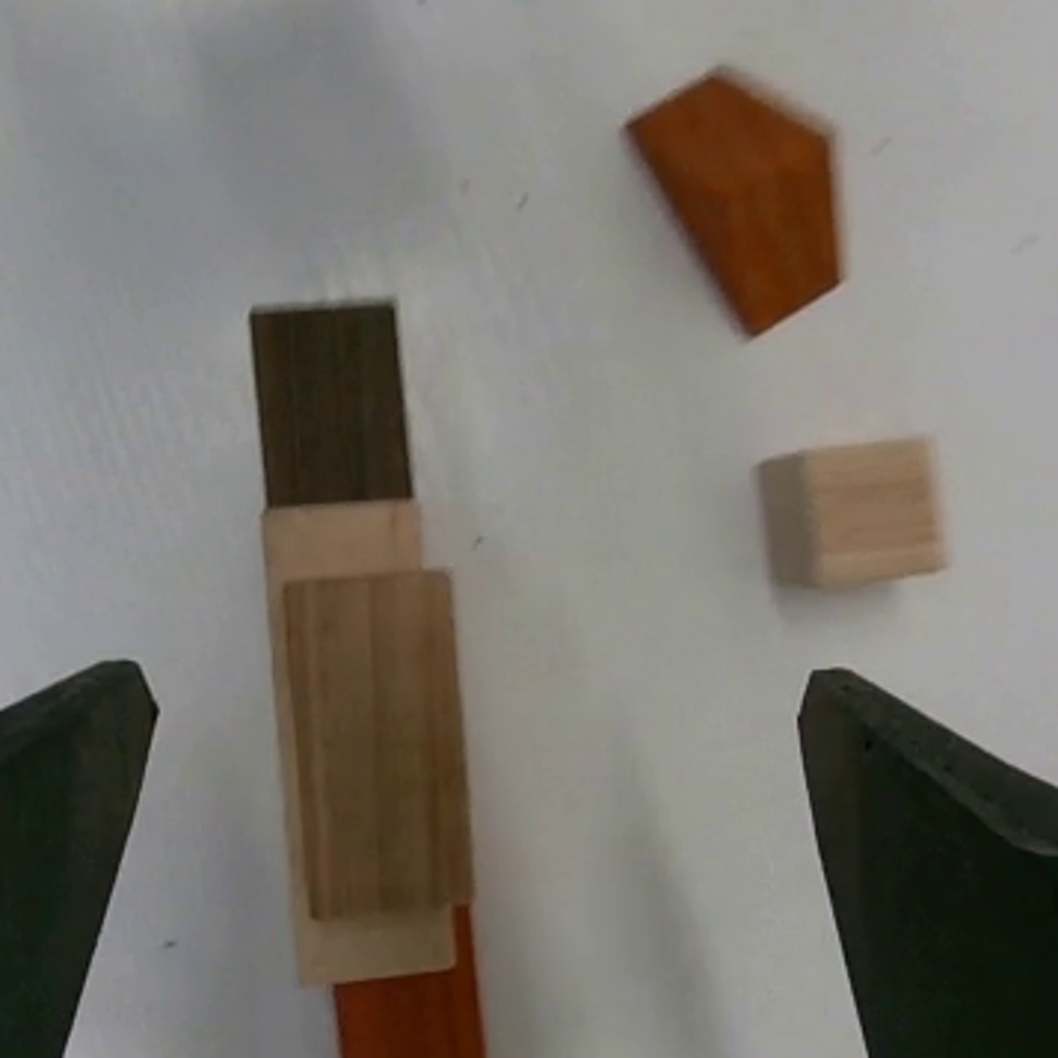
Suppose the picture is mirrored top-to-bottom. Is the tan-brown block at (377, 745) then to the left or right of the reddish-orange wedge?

left

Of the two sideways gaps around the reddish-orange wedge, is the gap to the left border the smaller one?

no

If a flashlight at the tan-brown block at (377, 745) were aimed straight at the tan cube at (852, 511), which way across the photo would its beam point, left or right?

right

